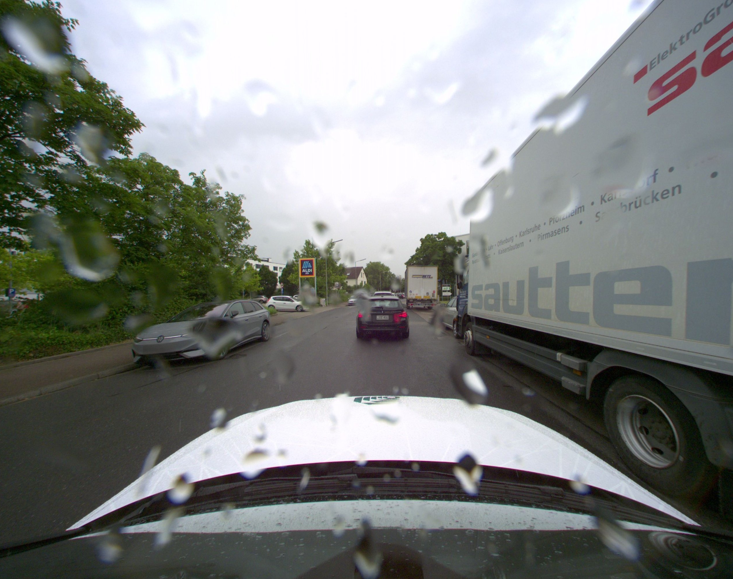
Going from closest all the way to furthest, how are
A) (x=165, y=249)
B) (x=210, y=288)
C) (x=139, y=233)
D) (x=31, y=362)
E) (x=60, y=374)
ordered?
1. (x=60, y=374)
2. (x=31, y=362)
3. (x=165, y=249)
4. (x=139, y=233)
5. (x=210, y=288)

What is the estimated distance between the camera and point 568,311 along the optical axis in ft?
9.80

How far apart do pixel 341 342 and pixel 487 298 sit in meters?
4.73

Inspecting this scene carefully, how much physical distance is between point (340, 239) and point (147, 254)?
91.3ft

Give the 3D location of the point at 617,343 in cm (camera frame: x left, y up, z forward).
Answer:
(-216, -46, 236)

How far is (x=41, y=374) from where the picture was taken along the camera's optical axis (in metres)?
5.96

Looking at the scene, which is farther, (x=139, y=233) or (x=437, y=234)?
(x=437, y=234)

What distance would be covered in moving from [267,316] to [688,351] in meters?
10.4

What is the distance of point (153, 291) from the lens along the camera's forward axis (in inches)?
431

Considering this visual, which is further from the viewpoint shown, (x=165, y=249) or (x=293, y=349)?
(x=165, y=249)

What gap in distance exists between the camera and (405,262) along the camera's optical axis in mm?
57119

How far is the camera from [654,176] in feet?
6.79

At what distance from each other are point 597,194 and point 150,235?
14.4 meters

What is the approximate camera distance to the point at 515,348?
437 cm

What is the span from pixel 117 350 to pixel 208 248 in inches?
255

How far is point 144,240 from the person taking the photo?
37.6ft

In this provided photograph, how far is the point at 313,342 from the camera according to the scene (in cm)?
880

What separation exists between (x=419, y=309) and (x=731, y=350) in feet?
78.5

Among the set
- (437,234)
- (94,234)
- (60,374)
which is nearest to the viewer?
(60,374)

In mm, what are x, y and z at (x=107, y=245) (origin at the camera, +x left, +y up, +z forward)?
(10050, 1694, 11171)

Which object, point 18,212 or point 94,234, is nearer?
point 18,212

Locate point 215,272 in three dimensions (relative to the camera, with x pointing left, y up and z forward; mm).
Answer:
(8241, 932, 15589)

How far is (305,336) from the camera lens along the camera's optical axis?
10.4 metres
